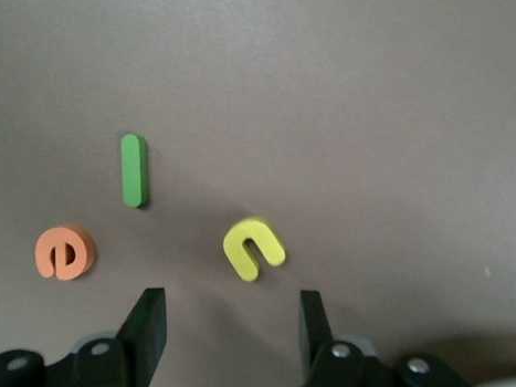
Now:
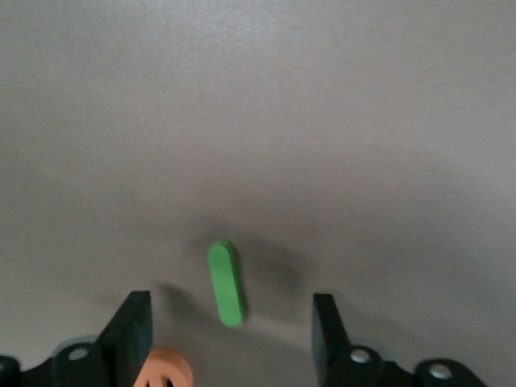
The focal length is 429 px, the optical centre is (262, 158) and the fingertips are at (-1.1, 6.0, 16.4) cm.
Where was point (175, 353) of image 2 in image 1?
[83, 229]
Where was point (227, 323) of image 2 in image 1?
[128, 204]
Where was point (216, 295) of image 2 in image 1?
[122, 178]
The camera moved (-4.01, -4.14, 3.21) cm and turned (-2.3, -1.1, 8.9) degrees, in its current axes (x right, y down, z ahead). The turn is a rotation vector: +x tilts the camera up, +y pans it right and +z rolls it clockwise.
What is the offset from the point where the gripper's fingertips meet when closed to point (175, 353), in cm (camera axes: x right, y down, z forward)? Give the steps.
Match in image 1: (83, 229)
Lens distortion: small
With the camera's turn undone = (83, 229) rotated by (2.3, 1.1, -8.9) degrees = (105, 237)
Parallax in y = 237 - 353 = -116 px
Pixels from centre = 237 - 158 = 79 px
Depth = (focal length * move down - pixels from centre * move ahead) / parallax = (429 * (-4.14) - 79 * 3.21) / (-116) = (-1776.06 - 253.59) / (-116) = -2029.65 / (-116) = 17.5 cm
Right of the camera = (x - centre x) * depth / focal length = (175 - 262) * 17.5 / 429 = -3.5 cm
Down from the camera = (y - centre y) * depth / focal length = (353 - 158) * 17.5 / 429 = 8.0 cm
Offset = (right, down, depth) - fingertips = (-3.5, 8.0, 17.5) - (-1.1, 6.0, 16.4) = (-2.4, 2.0, 1.1) cm
Between the fingers? no
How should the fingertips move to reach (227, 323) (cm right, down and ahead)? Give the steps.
Match in image 1: (128, 204)
Lens distortion: small
With the camera's turn undone = (128, 204) rotated by (2.3, 1.1, -8.9) degrees = (145, 206)
Parallax in y = 206 - 323 = -117 px
Pixels from centre = 206 - 158 = 48 px
Depth = (focal length * move down - pixels from centre * move ahead) / parallax = (429 * (-4.14) - 48 * 3.21) / (-117) = (-1776.06 - 154.08) / (-117) = -1930.14 / (-117) = 16.5 cm
Right of the camera = (x - centre x) * depth / focal length = (227 - 262) * 16.5 / 429 = -1.3 cm
Down from the camera = (y - centre y) * depth / focal length = (323 - 158) * 16.5 / 429 = 6.3 cm
Offset = (right, down, depth) - fingertips = (-1.3, 6.3, 16.5) - (-1.1, 6.0, 16.4) = (-0.2, 0.3, 0.1) cm
Between the fingers? yes
